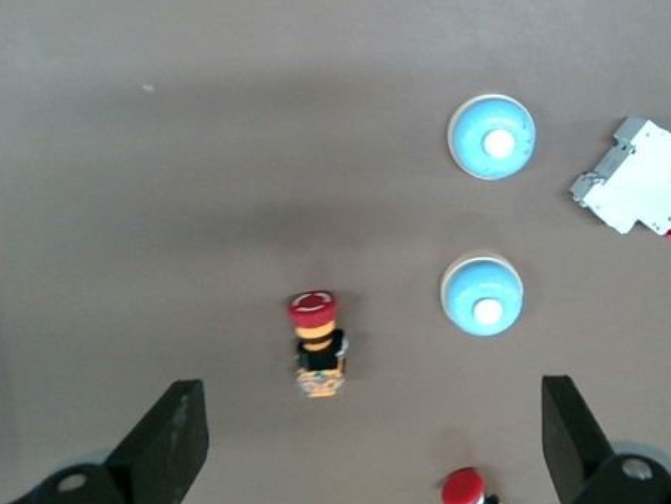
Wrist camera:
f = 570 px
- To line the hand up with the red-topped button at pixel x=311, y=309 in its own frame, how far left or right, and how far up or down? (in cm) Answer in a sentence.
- The sideways and vertical offset from the gripper's axis to the red-topped button at pixel x=311, y=309 is 6.3cm to the left and 7.0cm down.
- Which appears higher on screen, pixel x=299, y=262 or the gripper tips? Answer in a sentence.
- In the camera image, pixel x=299, y=262 appears higher than the gripper tips.
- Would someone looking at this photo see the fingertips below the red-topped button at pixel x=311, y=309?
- Yes.
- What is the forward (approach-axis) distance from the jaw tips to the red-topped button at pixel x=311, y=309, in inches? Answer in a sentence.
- Ignoring sideways offset, the red-topped button at pixel x=311, y=309 is ahead of the fingertips along the approach axis by 10.4in.
